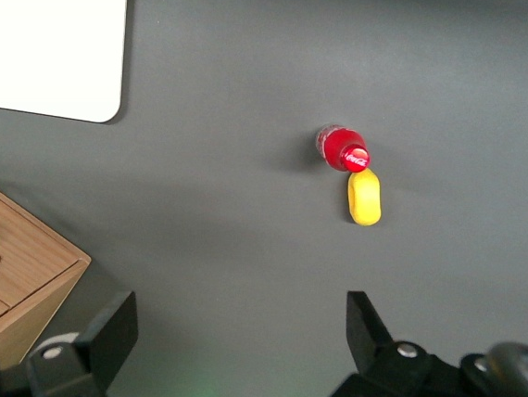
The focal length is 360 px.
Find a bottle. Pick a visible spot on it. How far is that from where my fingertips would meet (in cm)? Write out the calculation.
Where the fingertips would meet: pixel (237, 298), depth ≈ 15.5 cm
Bottle: pixel (341, 145), depth ≈ 39.9 cm
Forward = object depth - fingertip depth = 39.9 - 15.5 = 24.4 cm
Right of the fingertips ≈ 10.1 cm
Down from the fingertips ≈ -8.8 cm
Total distance = √(forward² + right² + down²) = √(24.4² + 10.1² + (-8.8)²) = 27.8 cm
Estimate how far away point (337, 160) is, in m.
0.405
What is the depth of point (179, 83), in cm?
52.6
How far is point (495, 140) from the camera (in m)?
0.520
